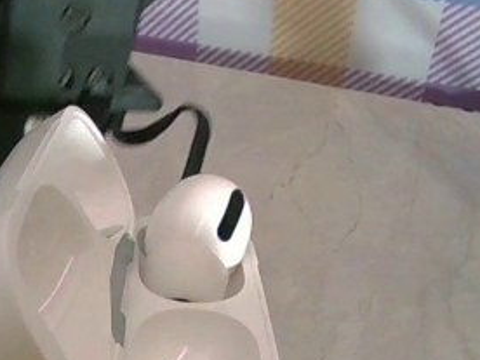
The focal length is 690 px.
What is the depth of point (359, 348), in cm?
40.2
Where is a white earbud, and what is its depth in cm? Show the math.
Position in the image: (199, 226)
Edge pixels: (148, 227), (245, 249)
Apparent size = √((245 - 148)² + (249 - 227)²) = 99 px
True size ≈ 1.4 cm
Distance = focal length · true size / apparent size = 690 · 1.4 / 99 = 9.8 cm
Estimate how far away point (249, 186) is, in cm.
54.0
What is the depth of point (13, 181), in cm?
7.3
